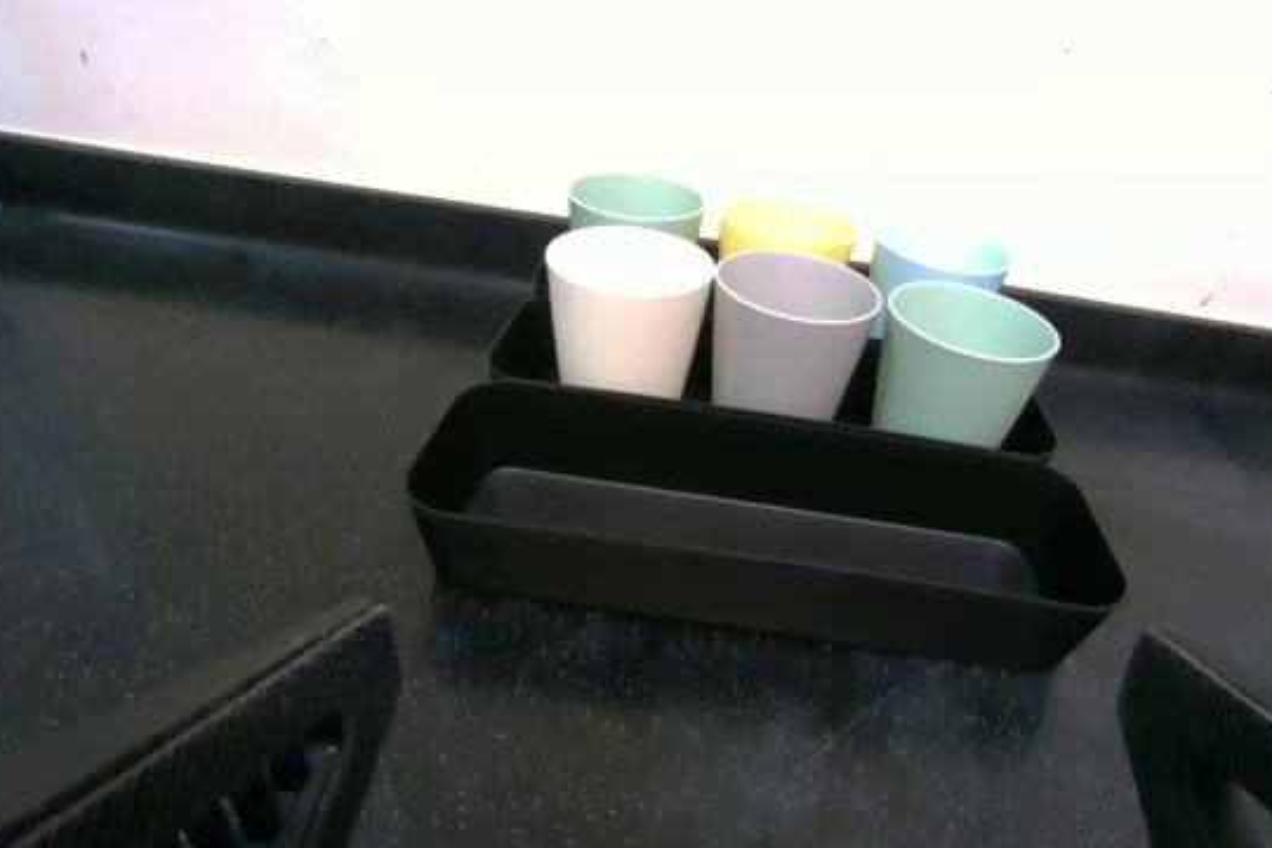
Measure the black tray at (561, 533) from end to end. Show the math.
True size ~ 27.0 cm
Edges: (411, 471), (1122, 576)
Size in pixels = sqrt((1122 - 411)**2 + (576 - 471)**2) = 719 px
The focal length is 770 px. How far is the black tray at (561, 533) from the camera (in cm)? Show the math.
Distance from the camera = focal length * true size / size in pixels = 770 * 27.0 / 719 = 28.9 cm
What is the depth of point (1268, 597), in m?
0.349
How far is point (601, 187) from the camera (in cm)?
45.5
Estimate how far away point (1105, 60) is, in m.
0.438
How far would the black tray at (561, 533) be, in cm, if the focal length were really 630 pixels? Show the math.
Distance from the camera = focal length * true size / size in pixels = 630 * 27.0 / 719 = 23.7 cm
